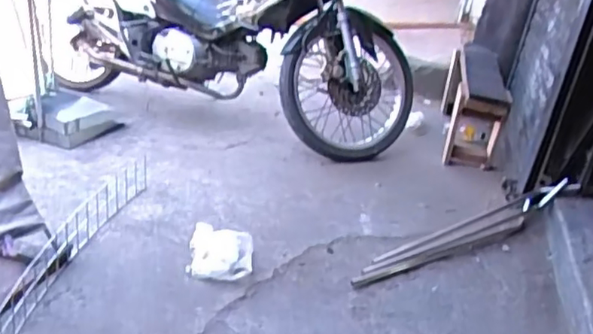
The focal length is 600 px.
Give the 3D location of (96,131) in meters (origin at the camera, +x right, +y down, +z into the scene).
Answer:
(-0.746, -0.133, 2.229)

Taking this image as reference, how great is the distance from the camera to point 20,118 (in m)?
2.063

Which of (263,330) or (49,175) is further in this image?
(49,175)

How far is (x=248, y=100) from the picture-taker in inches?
114.55

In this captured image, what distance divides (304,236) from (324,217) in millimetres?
125

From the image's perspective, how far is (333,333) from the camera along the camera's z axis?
1344 millimetres

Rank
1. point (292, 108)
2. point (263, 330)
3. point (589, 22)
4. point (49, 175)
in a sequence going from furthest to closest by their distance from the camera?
1. point (292, 108)
2. point (49, 175)
3. point (589, 22)
4. point (263, 330)

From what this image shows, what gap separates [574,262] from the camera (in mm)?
1505

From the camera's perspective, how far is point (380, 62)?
7.335ft

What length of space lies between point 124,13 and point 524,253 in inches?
66.00

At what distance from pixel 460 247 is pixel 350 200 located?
378 millimetres

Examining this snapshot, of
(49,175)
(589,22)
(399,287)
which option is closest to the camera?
(399,287)

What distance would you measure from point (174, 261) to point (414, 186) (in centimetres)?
93.0

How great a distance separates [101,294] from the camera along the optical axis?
1401mm

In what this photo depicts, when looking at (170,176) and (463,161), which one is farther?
(463,161)

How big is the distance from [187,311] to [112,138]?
3.372 ft

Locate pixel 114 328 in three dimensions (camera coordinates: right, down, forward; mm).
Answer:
(-395, 350, 1293)

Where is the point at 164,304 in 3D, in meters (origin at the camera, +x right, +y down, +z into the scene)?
(-0.307, 0.319, 1.387)

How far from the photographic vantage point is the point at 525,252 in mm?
1792

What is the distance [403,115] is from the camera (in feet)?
7.500

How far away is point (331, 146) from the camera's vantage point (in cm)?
221.3

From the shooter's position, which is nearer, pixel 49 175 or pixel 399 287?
pixel 399 287

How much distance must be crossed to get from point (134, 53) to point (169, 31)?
163mm
